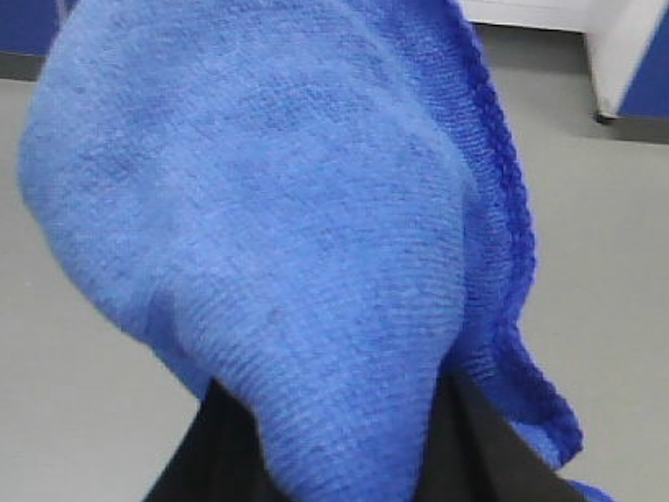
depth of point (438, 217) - 113 mm
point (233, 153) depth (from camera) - 113 mm
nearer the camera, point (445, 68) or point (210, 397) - point (210, 397)
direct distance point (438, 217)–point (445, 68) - 30 mm
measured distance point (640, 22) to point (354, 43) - 1572 mm
